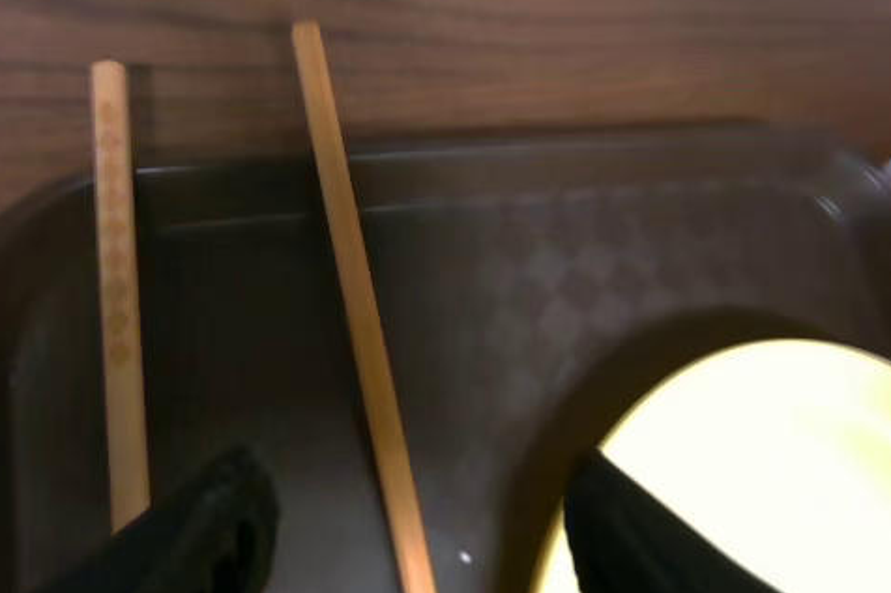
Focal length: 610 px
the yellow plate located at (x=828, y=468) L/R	right
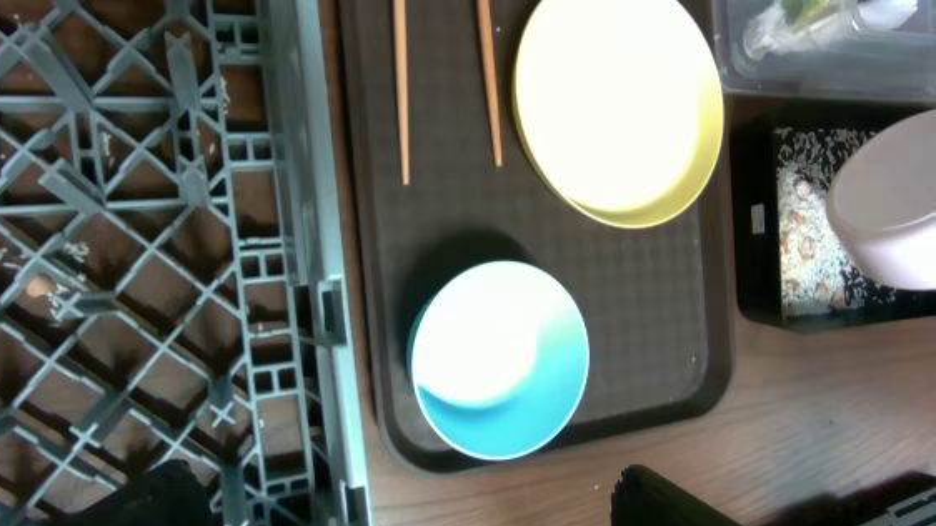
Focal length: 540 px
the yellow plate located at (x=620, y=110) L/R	right
